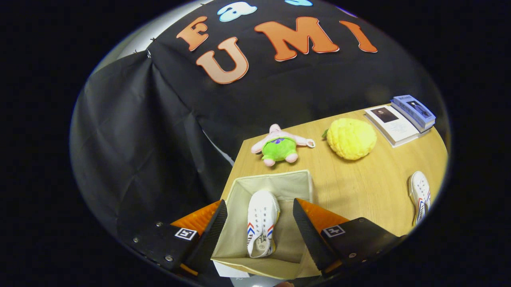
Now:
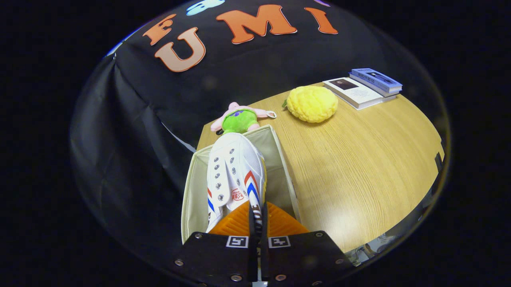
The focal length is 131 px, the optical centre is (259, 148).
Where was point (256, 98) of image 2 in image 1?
[297, 120]
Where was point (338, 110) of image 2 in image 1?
[375, 147]
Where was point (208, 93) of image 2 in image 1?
[251, 109]
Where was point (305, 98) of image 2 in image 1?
[345, 135]
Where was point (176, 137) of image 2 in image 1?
[215, 145]
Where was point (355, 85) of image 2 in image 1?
[395, 116]
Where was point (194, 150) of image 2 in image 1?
[231, 161]
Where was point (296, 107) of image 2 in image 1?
[336, 142]
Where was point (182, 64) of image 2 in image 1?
[226, 77]
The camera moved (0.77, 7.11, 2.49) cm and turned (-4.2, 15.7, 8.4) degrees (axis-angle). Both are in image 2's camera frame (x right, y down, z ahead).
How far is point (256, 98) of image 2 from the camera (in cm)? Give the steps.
In image 1: (297, 120)
Lens distortion: too large to triangulate
Depth by eye ≈ 73.7 cm
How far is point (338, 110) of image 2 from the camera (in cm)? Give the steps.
In image 1: (375, 147)
Lens distortion: too large to triangulate
Depth by eye ≈ 42.4 cm
